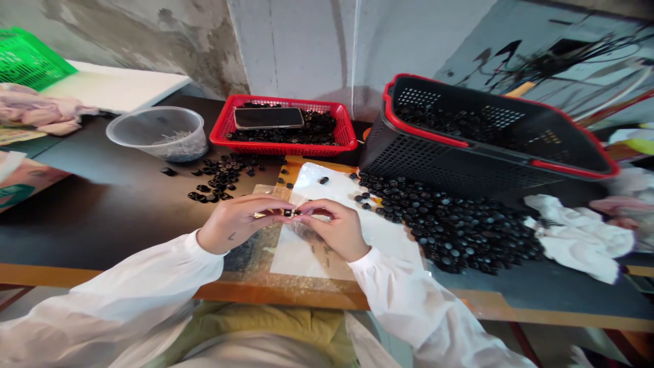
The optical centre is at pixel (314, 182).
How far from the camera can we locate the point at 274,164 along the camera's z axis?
1.260 feet

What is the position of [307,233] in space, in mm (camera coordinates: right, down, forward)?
(-13, 123, 295)

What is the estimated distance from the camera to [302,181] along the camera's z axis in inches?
13.78

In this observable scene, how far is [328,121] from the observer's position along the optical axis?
17.91 inches

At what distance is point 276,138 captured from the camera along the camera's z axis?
377 mm

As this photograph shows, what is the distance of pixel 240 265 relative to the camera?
25.8 centimetres

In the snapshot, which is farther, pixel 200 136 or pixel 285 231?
pixel 200 136

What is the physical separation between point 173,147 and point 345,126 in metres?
0.392

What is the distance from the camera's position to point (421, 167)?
1.001 feet

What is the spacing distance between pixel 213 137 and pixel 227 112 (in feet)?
0.358

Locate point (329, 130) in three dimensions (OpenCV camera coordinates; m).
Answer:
(0.042, -0.197, 0.459)

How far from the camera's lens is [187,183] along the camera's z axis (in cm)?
33.1

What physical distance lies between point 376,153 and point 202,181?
14.35 inches

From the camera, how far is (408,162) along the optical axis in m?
0.305

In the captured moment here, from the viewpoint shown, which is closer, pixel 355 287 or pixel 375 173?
pixel 355 287

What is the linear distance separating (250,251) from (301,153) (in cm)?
28.2

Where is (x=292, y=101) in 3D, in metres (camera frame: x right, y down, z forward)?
(-0.061, -0.294, 0.436)

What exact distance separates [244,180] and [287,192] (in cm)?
10.4

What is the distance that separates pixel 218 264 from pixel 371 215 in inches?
10.90

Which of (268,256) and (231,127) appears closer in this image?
(268,256)

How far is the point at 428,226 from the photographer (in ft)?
1.060
